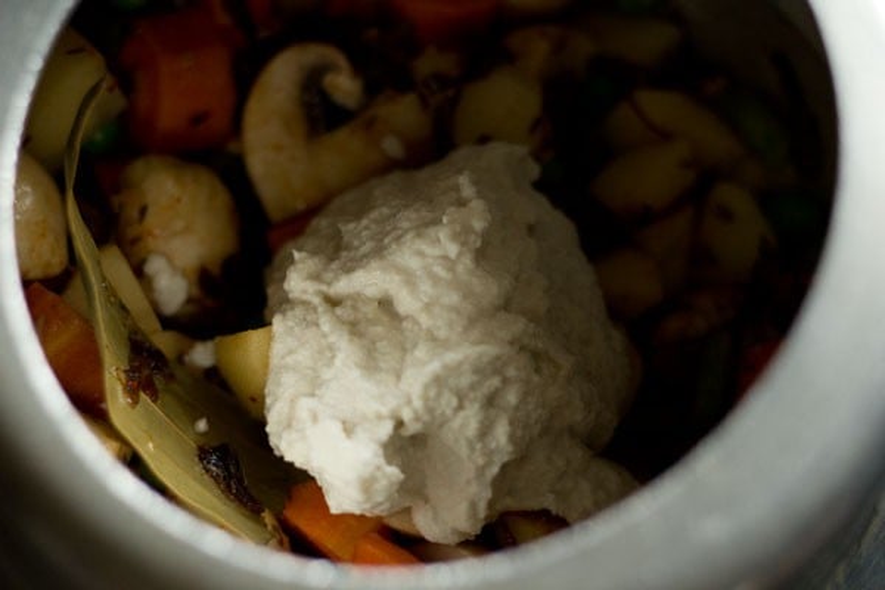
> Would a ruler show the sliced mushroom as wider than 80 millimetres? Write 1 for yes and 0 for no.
0
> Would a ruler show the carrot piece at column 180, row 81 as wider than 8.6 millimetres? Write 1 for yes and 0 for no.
1
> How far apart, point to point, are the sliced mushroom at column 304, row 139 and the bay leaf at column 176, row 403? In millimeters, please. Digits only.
69
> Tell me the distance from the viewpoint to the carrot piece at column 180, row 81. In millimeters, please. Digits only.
369
